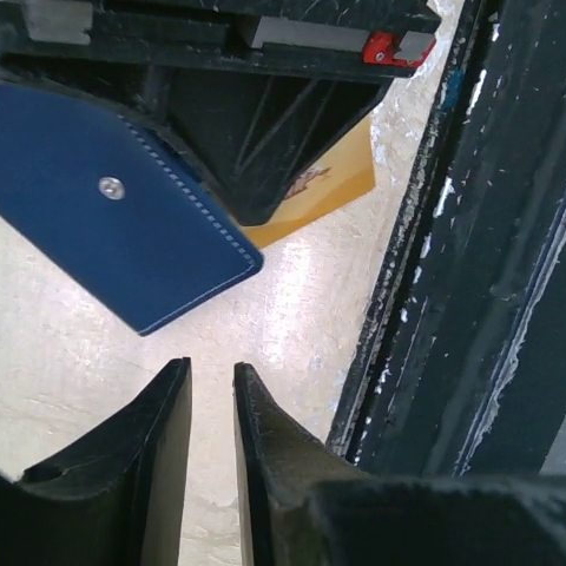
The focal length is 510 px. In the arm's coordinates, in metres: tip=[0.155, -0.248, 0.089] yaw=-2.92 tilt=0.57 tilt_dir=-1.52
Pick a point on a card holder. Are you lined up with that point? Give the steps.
Card holder: at (78, 177)
Spot straight below the gripper: (198, 292)
Gap right in the picture ~ -0.041 m
Gap up in the picture ~ 0.052 m
Picture right, in the arm's axes = (cos(yaw), sin(yaw)) = (cos(-2.92), sin(-2.92)) = (-0.976, -0.220)
Picture up, in the arm's axes = (-sin(yaw), cos(yaw)) = (0.220, -0.976)
Move = gap right * picture right + gap up * picture up = -0.041 * (-0.976, -0.220) + 0.052 * (0.220, -0.976) = (0.051, -0.042) m
New position = tip + move = (0.155, -0.248) + (0.051, -0.042) = (0.206, -0.290) m
Length of the move = sqrt(0.051**2 + (-0.042)**2) = 0.066 m
Lined up (within 0.02 m)? 0.066 >= 0.02, so no
